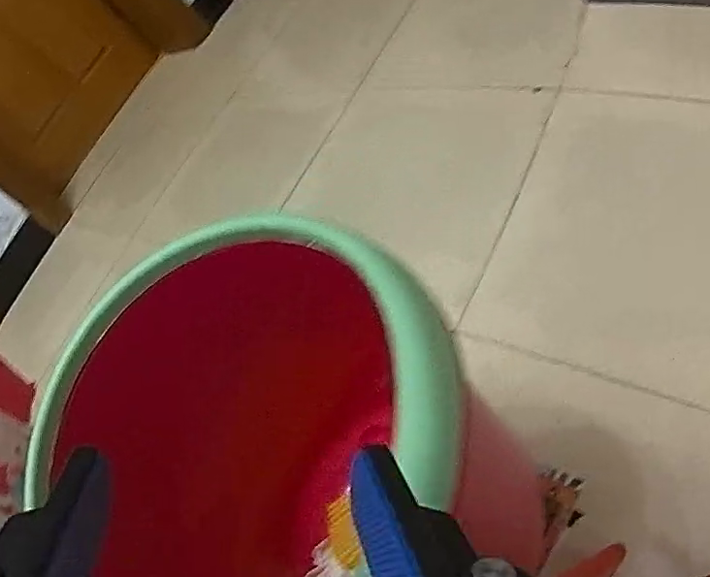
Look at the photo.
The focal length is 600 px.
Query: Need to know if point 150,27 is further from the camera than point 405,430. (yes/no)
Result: Yes
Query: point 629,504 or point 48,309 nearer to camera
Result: Point 629,504.
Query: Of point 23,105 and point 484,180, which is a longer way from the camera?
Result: Point 23,105 is deeper.
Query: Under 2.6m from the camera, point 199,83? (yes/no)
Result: Yes
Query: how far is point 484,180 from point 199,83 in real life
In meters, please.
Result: 1.22m
